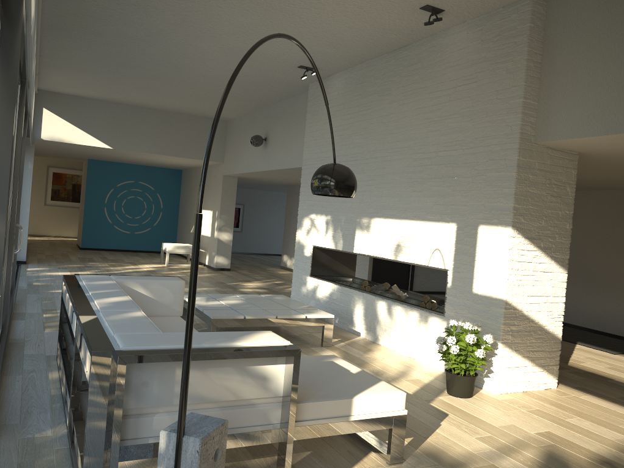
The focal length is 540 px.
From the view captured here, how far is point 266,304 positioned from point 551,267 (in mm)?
2709

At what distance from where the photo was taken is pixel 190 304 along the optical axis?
69.6 inches

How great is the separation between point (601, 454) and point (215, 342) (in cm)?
240

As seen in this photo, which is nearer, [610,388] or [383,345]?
[610,388]

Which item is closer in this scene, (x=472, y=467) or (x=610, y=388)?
(x=472, y=467)

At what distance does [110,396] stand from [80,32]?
201 inches

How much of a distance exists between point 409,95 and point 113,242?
33.1 ft

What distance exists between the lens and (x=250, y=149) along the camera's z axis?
31.9 feet

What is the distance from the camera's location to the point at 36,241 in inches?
564

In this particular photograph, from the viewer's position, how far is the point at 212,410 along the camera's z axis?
7.68 feet

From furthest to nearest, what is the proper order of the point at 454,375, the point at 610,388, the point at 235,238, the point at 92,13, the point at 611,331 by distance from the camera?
the point at 235,238
the point at 611,331
the point at 92,13
the point at 610,388
the point at 454,375

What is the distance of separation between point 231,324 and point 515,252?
8.05ft

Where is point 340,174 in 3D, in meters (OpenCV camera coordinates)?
(0.17, -0.35, 3.17)

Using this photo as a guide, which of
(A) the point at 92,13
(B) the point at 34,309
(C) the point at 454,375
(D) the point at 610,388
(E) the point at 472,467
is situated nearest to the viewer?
(E) the point at 472,467

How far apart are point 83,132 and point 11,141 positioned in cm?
778

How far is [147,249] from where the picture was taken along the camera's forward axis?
1380cm

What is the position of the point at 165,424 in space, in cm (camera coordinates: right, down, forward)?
(-60, 78, 225)

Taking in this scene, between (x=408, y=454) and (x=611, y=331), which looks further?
(x=611, y=331)

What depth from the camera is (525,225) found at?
4208 millimetres

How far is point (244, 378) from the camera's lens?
7.82 feet

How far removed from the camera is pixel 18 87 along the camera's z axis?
4.04 metres

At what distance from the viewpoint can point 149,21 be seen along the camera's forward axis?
5405mm

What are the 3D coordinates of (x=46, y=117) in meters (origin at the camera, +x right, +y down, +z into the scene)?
(-4.66, -2.04, 9.50)
